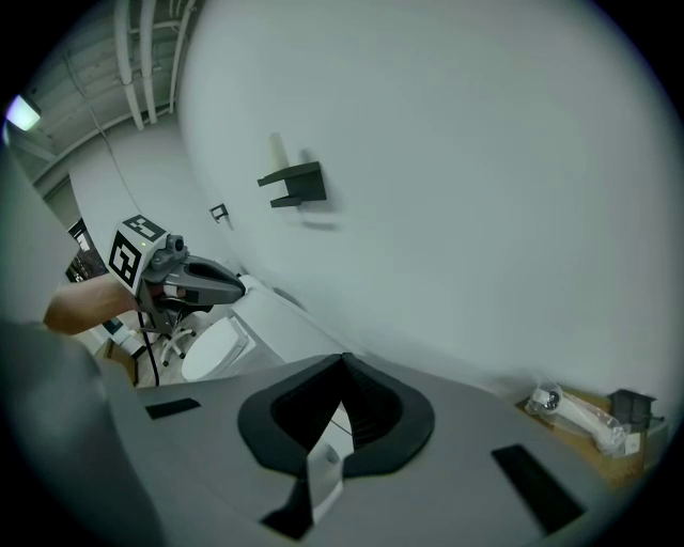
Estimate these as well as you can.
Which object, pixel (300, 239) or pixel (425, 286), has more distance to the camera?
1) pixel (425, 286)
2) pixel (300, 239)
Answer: 2
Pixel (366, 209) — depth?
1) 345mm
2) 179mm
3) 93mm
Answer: 1
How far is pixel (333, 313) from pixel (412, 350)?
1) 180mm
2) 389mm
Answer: 2
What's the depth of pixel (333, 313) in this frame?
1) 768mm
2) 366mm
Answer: 1
